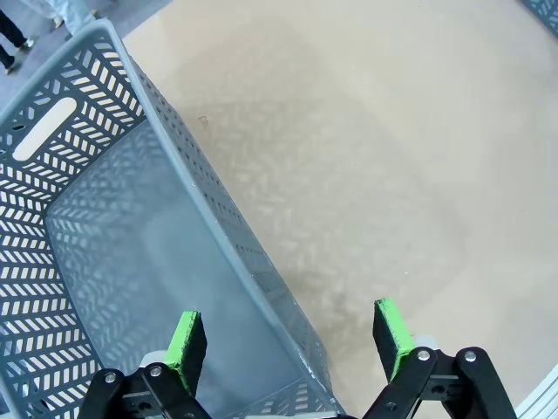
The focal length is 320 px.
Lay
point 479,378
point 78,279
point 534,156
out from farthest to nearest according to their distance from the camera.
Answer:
1. point 78,279
2. point 534,156
3. point 479,378

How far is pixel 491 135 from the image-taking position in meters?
0.239

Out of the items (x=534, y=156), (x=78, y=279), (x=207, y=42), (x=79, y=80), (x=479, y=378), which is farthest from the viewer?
(x=207, y=42)

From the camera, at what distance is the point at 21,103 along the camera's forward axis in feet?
0.586

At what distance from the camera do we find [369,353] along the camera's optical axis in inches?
8.95

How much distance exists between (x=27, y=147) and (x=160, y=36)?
198 mm

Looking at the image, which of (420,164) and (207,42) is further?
(207,42)

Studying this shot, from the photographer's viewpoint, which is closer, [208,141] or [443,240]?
[443,240]

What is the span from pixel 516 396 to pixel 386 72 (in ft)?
1.094

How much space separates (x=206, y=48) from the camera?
0.981ft

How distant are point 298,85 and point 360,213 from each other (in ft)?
0.421

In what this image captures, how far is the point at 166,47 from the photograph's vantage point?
309 millimetres

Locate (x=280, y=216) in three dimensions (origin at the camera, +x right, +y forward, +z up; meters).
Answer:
(0.002, 0.257, -0.006)

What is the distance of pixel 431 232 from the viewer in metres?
0.235

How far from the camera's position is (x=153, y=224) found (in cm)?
26.9

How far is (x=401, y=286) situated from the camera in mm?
232

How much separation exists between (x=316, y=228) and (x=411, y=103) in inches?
5.60

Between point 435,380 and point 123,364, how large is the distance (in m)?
0.279

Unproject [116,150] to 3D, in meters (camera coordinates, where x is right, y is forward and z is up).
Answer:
(-0.165, 0.289, 0.060)

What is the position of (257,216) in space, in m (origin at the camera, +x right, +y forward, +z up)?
(-0.017, 0.260, -0.005)

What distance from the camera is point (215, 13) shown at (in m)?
0.308

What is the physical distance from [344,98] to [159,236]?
20.6 centimetres
